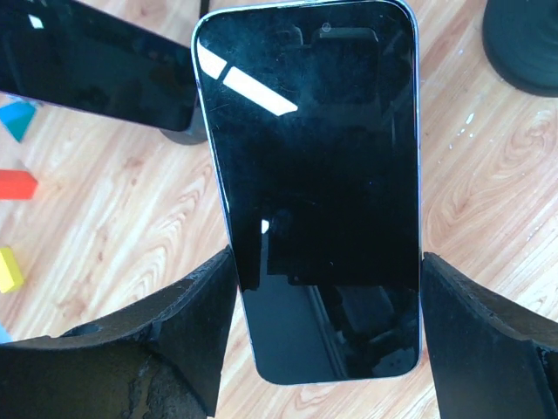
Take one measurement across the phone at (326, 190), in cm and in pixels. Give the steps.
Real size: about 6.9 cm
Opposite edges: (222, 198), (419, 183)
Size in the image = sqrt((419 - 222)^2 + (198 - 183)^2) = 198 px
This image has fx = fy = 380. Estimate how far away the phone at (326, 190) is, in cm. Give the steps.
Distance = focal length * real size / size in the image = 380 * 6.9 / 198 = 13.2 cm
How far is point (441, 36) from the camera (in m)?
0.306
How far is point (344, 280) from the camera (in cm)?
14.1
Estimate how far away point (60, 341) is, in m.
0.062
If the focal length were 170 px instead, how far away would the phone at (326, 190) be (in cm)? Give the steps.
Distance = focal length * real size / size in the image = 170 * 6.9 / 198 = 5.9 cm
